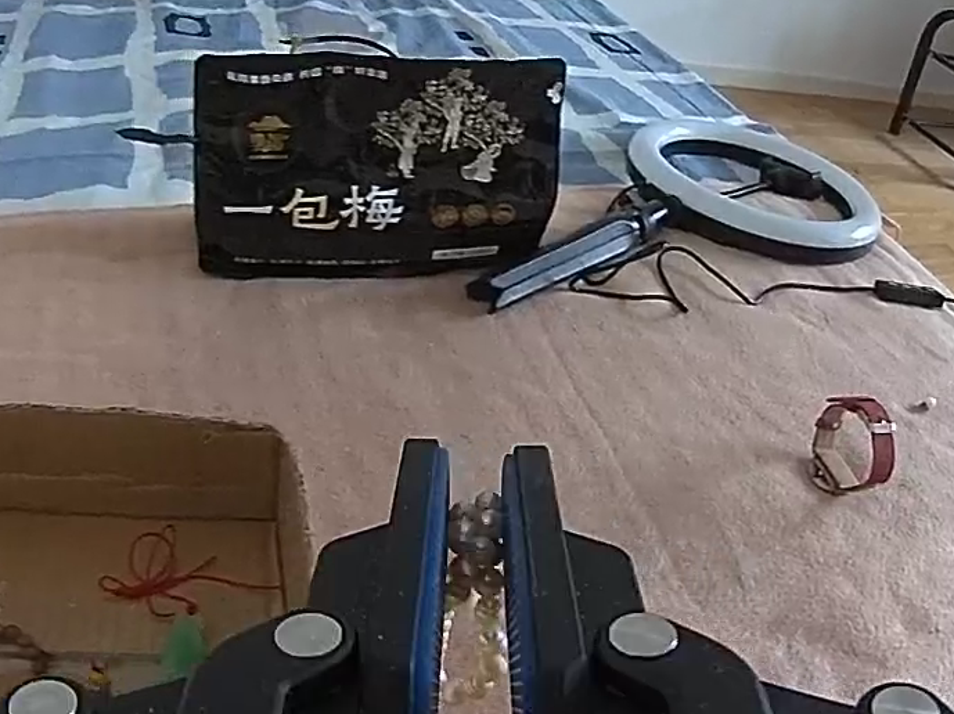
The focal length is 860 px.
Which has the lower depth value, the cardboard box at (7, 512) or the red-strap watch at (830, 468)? the cardboard box
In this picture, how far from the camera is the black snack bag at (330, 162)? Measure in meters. 0.520 m
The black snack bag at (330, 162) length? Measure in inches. 9.2 in
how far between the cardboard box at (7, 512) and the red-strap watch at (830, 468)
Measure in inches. 17.5 in
